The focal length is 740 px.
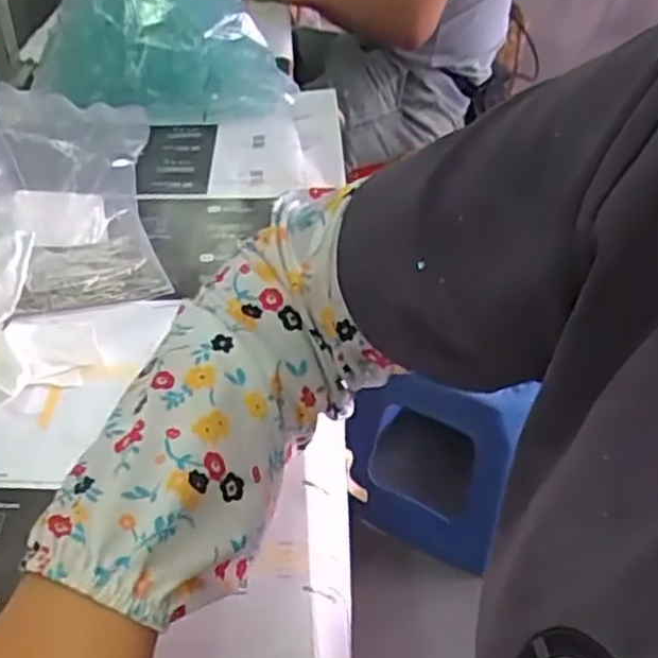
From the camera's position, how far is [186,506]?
0.26m

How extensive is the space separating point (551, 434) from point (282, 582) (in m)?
0.19

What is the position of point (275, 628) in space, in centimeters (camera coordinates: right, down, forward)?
(-2.8, 15.4, 36.4)

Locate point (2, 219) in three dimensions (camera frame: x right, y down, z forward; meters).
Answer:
(-0.291, -0.096, 0.642)

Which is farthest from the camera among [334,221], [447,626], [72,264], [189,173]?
[447,626]

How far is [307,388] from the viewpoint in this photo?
1.114 feet

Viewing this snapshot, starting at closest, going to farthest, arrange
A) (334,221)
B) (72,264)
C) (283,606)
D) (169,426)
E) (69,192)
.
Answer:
(169,426), (334,221), (283,606), (72,264), (69,192)

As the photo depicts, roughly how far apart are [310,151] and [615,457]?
68.1 centimetres

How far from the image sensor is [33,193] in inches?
26.85

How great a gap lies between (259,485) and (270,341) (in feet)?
0.22

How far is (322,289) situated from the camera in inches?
12.87

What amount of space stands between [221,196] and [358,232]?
46.1 centimetres

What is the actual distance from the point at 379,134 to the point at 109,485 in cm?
115.4

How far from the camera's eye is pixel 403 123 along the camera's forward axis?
134.9 centimetres

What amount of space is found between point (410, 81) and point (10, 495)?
42.34 inches

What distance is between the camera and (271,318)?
0.33m

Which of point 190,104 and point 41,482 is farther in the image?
point 190,104

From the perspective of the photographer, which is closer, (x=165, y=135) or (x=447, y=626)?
(x=165, y=135)

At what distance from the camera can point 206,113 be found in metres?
0.90

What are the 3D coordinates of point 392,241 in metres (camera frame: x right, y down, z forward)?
(0.023, -0.033, 0.305)

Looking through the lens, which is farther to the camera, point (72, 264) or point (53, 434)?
point (72, 264)

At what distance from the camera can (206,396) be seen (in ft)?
0.97

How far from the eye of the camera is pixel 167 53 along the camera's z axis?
85.4 centimetres
